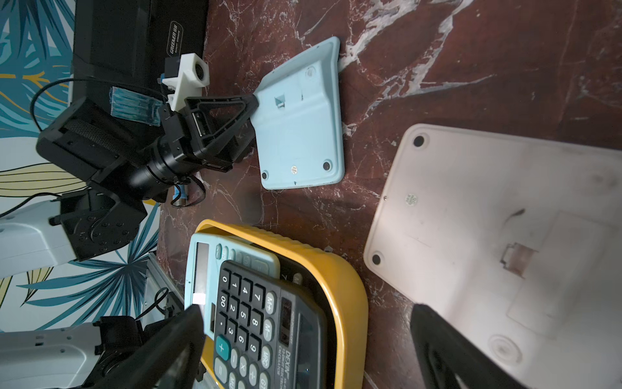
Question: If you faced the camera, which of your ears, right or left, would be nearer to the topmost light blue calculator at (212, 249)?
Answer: right

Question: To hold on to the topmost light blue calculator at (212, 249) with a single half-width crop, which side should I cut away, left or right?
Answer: right

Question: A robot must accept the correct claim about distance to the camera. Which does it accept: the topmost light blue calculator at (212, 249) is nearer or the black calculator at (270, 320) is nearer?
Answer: the black calculator is nearer

